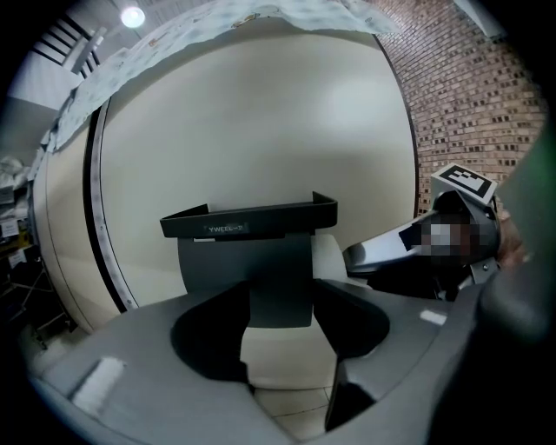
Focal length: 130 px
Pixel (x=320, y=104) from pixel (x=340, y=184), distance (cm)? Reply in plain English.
The actual distance between pixel (x=320, y=104) and pixel (x=340, y=184) is close to 13.6cm.
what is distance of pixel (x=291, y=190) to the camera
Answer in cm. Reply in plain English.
Looking through the camera, pixel (x=291, y=190) is about 19.6cm away.
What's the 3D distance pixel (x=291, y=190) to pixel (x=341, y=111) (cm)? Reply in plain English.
The segment joining pixel (x=291, y=190) and pixel (x=341, y=111) has a length of 15.9cm.
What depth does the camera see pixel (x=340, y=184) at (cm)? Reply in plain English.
The range from the camera to pixel (x=340, y=184) is 19.0cm.
